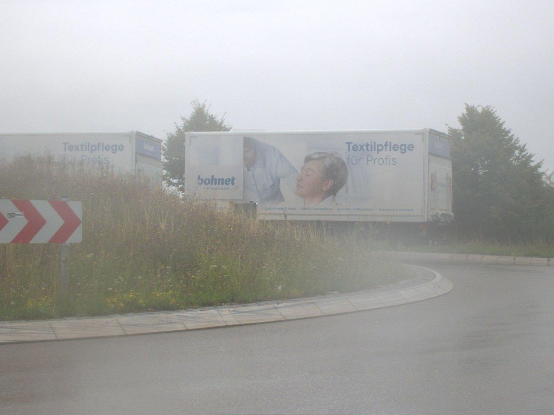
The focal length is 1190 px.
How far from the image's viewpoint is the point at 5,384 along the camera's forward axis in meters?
9.20

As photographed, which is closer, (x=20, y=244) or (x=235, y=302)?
(x=20, y=244)

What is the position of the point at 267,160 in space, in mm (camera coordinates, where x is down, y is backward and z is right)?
(-1342, -33858, -262)

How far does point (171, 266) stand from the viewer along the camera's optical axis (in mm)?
16234

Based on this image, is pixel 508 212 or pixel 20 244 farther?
pixel 508 212

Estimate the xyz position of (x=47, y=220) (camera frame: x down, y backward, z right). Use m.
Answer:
(0.15, -13.85, -2.68)

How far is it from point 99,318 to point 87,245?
37.6 inches

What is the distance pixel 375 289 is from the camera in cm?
1746

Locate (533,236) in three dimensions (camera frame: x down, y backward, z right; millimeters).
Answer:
(1056, -43902, 9482)

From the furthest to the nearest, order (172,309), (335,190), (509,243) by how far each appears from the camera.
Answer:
1. (509,243)
2. (335,190)
3. (172,309)

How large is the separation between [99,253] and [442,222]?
1901cm

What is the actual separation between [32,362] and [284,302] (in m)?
4.21

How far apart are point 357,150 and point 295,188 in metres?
2.10

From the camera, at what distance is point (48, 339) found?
11.6 m

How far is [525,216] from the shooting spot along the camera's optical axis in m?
41.3

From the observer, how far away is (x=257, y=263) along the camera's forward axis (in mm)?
17381

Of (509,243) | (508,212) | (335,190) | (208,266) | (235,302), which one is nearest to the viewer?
(235,302)

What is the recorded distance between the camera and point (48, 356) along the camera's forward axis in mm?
10727

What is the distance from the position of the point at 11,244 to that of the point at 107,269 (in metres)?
1.21

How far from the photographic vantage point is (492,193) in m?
41.8

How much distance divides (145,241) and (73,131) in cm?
2257

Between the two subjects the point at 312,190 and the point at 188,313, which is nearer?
the point at 188,313

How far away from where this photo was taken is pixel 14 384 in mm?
9235
